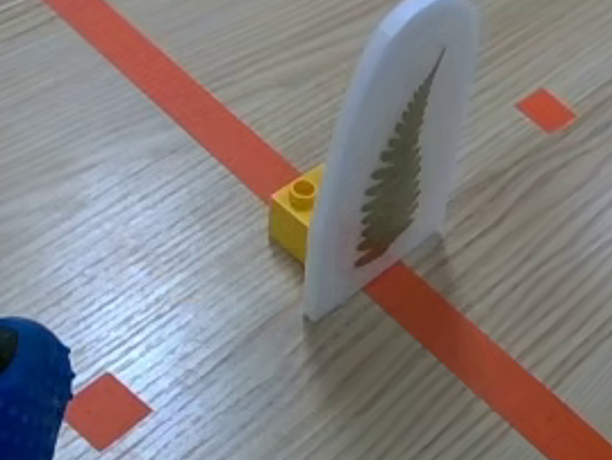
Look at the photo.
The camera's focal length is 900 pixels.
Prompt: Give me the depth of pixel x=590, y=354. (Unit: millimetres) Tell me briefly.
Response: Pixel x=590, y=354 has a depth from the camera of 292 millimetres.

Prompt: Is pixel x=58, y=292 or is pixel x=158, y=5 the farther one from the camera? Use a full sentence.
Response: Between pixel x=58, y=292 and pixel x=158, y=5, the one lying at greater depth is pixel x=158, y=5.

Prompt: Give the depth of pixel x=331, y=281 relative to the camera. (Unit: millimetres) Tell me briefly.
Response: The picture puts pixel x=331, y=281 at a depth of 280 millimetres.

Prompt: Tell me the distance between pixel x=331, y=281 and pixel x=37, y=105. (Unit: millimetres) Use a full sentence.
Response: The direct distance between pixel x=331, y=281 and pixel x=37, y=105 works out to 136 millimetres.

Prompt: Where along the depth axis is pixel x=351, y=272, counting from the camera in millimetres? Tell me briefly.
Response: Looking through the camera, pixel x=351, y=272 is about 285 millimetres away.

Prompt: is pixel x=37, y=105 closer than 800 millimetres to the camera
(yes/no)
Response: Yes.

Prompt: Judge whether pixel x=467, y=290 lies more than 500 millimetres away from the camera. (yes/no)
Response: No.

